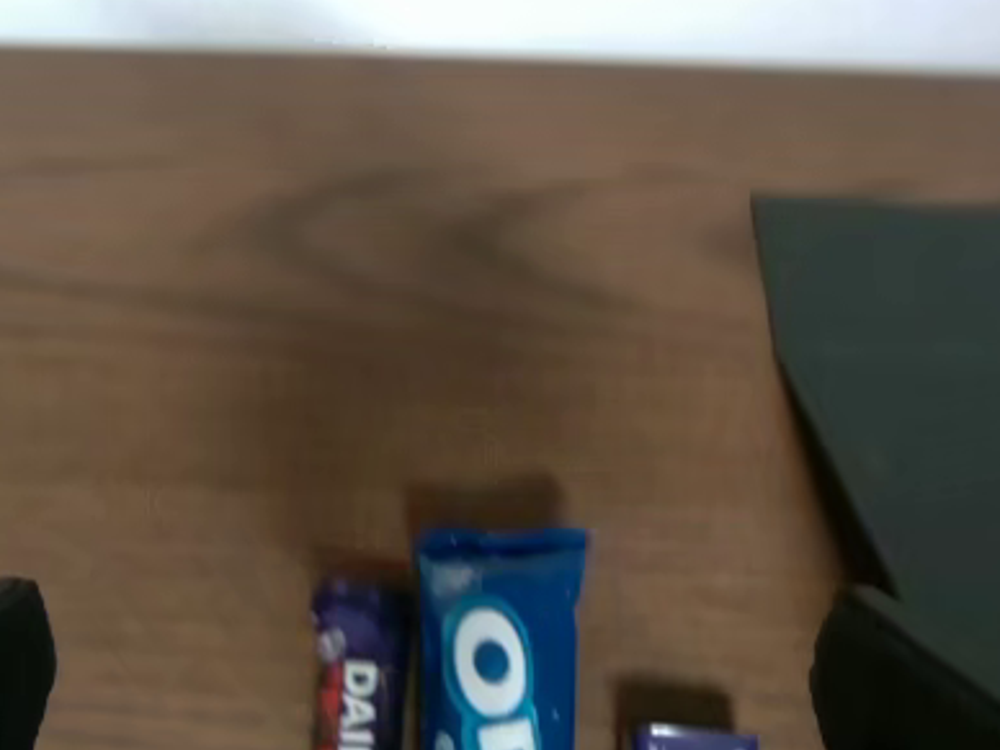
sideways offset the Oreo packet @ (498, 576) vs gripper
Round it.
right by 2 centimetres
How far in front of the tool tip does the Oreo packet @ (498, 576) sit along the gripper's pointing direction, ignoring sideways offset? Round it.
about 13 centimetres
